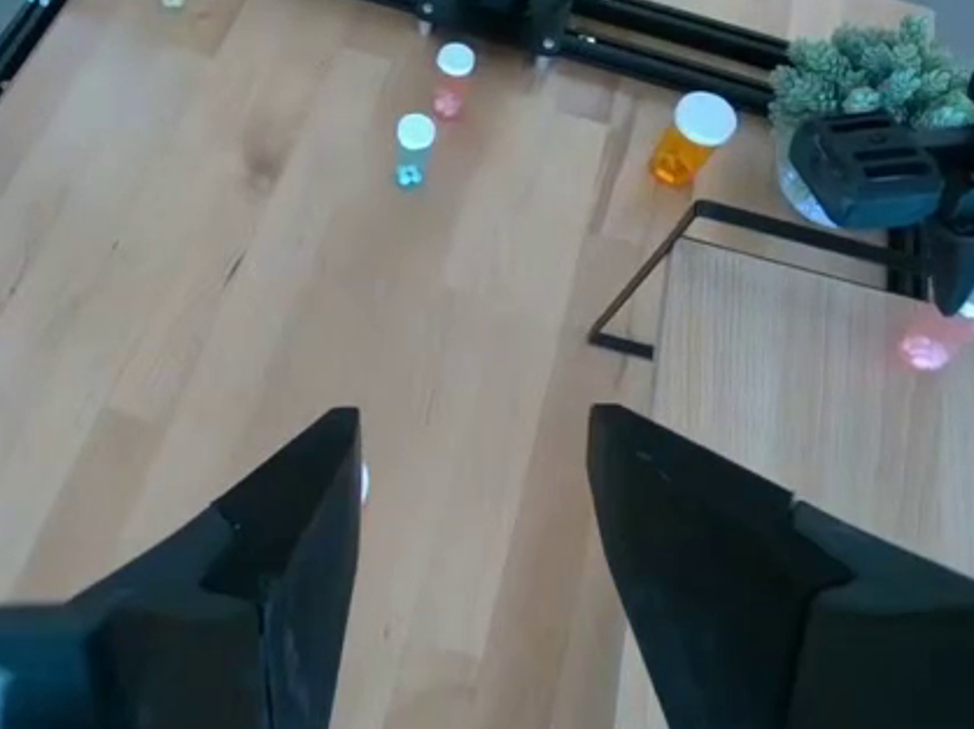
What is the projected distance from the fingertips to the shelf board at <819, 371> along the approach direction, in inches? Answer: 10.2 in forward.
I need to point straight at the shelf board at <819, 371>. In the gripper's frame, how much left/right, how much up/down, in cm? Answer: You'd move 20.3 cm to the right and 10.4 cm down.
